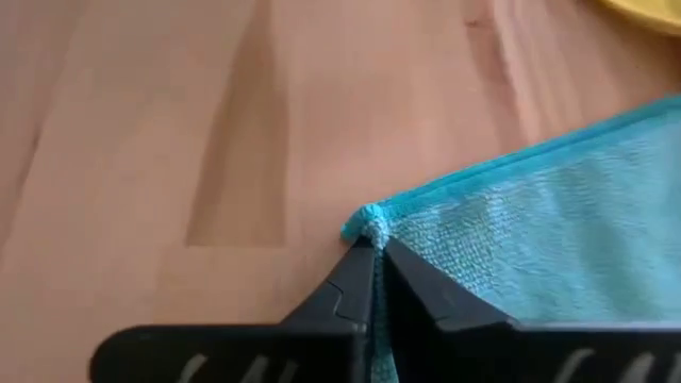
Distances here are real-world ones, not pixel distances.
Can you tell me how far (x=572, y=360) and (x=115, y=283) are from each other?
0.12 meters

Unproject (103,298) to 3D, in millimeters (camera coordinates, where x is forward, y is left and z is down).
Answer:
(103, 73, 32)

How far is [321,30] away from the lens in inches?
6.01

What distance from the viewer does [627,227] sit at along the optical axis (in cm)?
13.0

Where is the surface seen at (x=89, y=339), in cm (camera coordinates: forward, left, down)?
(9.8, 7.4, 4.2)

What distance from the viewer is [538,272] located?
0.12 metres

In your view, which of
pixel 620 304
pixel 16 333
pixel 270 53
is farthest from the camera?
pixel 270 53

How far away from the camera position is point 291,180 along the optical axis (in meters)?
0.12

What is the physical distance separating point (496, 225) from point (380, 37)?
0.313 feet

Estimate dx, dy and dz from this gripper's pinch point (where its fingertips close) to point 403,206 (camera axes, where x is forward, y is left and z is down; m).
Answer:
(0.013, -0.010, -0.013)

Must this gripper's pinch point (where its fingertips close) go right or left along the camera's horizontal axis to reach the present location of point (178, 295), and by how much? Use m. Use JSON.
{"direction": "left", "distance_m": 0.062}

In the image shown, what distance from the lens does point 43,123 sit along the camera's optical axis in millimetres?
121

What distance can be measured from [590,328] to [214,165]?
11.6 centimetres

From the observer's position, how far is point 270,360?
0.118 feet

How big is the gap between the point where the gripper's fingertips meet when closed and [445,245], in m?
0.03

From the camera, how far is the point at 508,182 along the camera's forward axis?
0.430 feet

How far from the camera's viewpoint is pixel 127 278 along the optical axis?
106 millimetres

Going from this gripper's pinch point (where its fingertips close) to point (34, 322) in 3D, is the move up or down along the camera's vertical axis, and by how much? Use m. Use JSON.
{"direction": "down", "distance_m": 0.019}

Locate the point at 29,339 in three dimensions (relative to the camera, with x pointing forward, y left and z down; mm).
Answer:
(97, 89, 42)

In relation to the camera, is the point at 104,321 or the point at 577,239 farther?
the point at 577,239

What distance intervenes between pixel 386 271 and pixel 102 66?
5.22 inches

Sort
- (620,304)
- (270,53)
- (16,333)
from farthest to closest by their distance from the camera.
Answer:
(270,53) > (620,304) > (16,333)

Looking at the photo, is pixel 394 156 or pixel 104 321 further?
pixel 394 156

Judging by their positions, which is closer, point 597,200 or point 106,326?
point 106,326

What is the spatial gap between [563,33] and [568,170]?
0.268 ft

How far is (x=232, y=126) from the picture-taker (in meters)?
0.13
